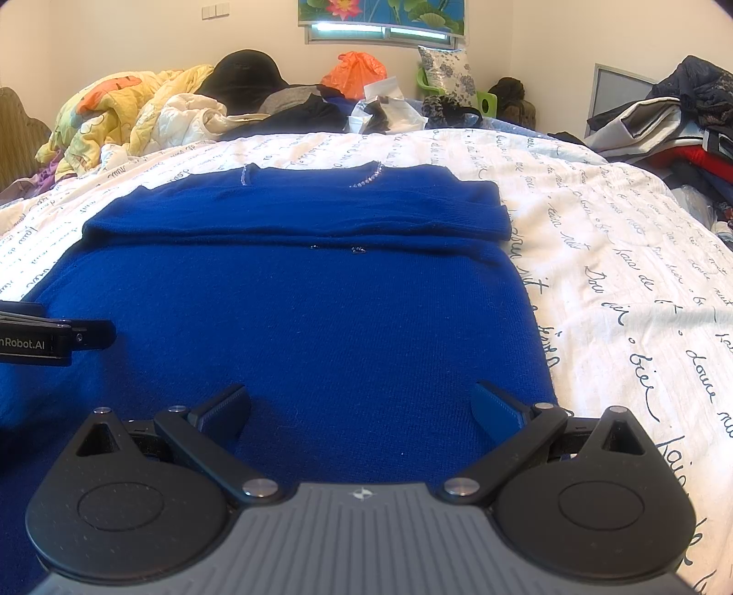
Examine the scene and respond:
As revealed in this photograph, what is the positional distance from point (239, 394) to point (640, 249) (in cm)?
38.9

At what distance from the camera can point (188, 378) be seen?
0.461 ft

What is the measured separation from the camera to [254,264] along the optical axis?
8.86 inches

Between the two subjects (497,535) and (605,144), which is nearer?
(497,535)

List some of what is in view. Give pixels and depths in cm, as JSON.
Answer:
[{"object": "floral pillow", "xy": [447, 69], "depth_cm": 190.8}]

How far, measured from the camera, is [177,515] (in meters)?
0.044

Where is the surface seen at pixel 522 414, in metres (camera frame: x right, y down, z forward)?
(0.048, 0.032, 0.090)

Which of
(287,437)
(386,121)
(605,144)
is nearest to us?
(287,437)

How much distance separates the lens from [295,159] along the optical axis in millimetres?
485

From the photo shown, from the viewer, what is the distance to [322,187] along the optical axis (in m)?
0.339

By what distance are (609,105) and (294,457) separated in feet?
8.125

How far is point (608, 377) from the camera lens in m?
0.154

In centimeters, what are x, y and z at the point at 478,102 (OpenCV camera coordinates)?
(86.2, -152.4, 210.9)

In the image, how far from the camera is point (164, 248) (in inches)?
9.85

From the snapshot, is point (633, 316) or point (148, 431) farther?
point (633, 316)

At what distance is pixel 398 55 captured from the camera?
75.45 inches

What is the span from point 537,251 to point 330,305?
0.183 meters

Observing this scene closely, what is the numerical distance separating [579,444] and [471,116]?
101.8cm
